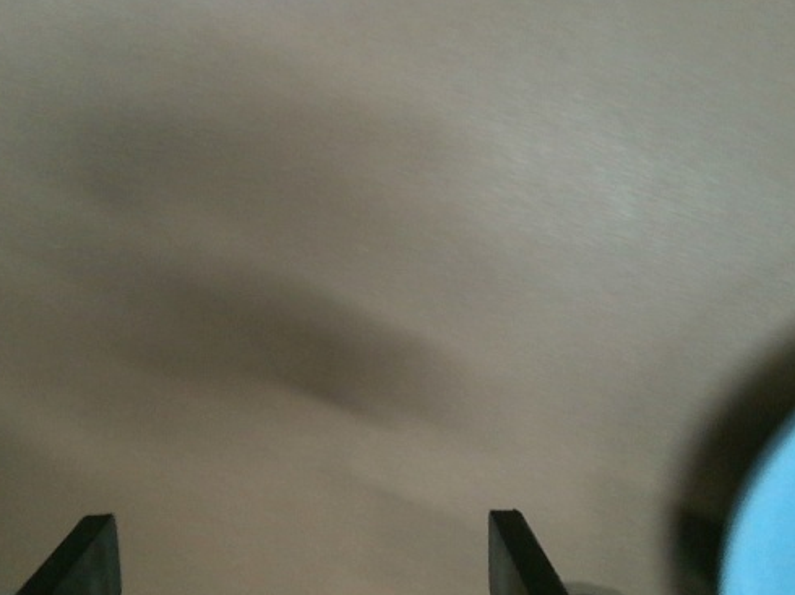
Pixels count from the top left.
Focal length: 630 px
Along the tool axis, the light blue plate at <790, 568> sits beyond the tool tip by 5.2 cm.
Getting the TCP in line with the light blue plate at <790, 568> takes 17.1 cm right and 4.6 cm down.
